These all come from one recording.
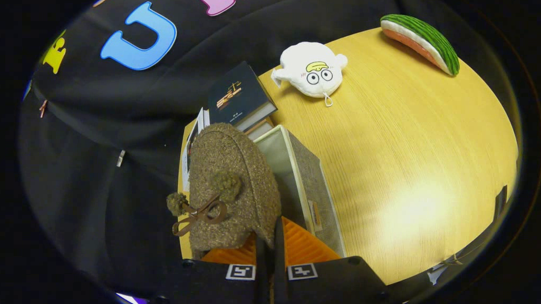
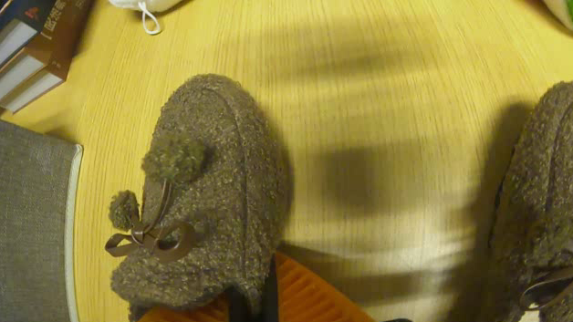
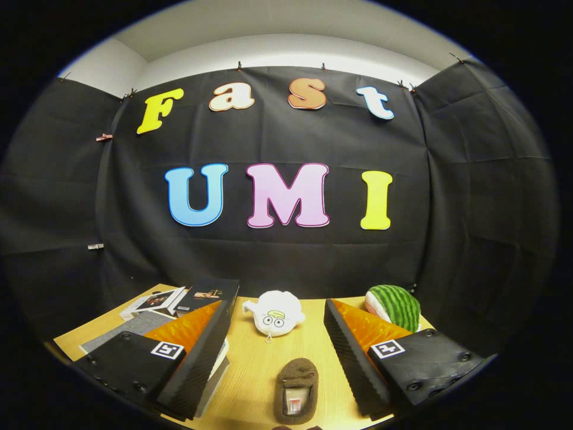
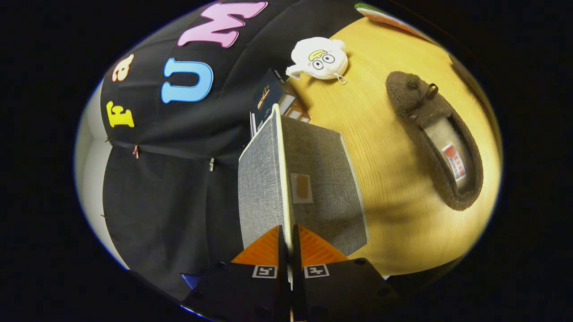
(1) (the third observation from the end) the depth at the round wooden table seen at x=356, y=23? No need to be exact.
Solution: Approx. 20 cm
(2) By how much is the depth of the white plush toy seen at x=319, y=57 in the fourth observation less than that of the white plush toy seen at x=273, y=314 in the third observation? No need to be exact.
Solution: 23 cm
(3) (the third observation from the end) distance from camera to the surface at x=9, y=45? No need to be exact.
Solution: Approx. 20 cm
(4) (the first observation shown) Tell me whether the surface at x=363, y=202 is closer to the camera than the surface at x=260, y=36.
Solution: Yes
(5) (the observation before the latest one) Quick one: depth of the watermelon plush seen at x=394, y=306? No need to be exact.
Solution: Approx. 42 cm
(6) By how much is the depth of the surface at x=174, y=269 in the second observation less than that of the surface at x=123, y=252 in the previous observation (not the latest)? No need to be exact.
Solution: 70 cm
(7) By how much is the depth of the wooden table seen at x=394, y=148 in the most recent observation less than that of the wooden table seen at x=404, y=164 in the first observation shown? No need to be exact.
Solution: 4 cm
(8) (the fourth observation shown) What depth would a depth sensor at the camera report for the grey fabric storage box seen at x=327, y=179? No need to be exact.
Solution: Approx. 21 cm
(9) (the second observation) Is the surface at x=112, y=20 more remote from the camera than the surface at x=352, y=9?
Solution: Yes
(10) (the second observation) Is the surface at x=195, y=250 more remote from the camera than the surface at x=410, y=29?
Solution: No
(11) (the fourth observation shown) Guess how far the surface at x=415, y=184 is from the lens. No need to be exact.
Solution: Approx. 17 cm
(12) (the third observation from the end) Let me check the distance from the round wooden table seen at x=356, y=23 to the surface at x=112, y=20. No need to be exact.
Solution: Approx. 32 cm
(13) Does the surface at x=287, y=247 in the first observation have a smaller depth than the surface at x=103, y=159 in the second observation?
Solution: Yes
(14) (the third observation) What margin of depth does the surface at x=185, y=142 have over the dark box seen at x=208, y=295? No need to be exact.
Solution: Approx. 27 cm
